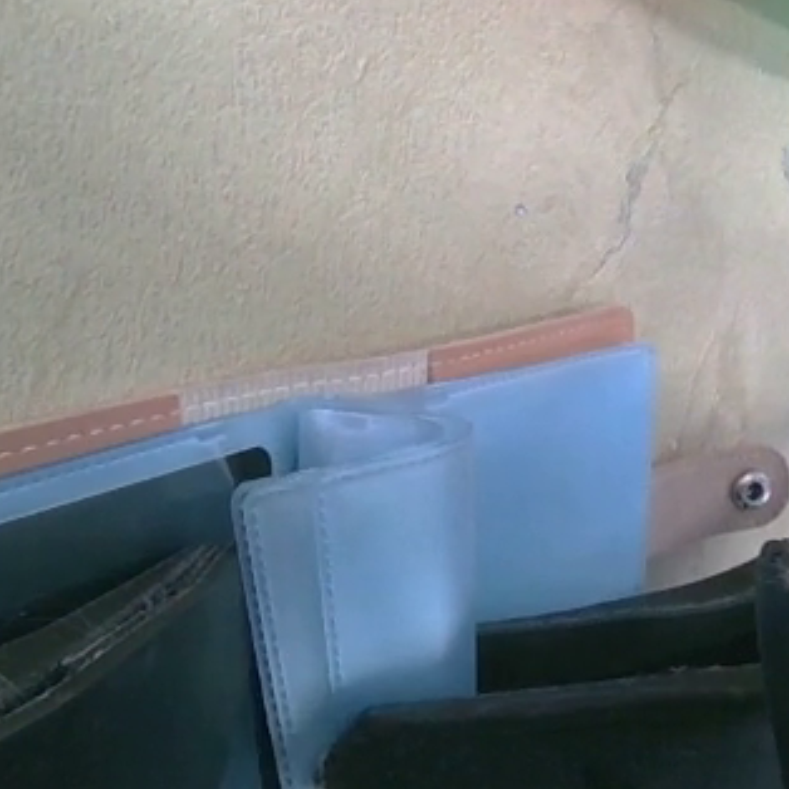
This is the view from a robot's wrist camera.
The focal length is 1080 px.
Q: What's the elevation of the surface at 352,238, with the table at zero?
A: Its height is 0 cm.
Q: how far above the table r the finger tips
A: I'd estimate 4 cm.
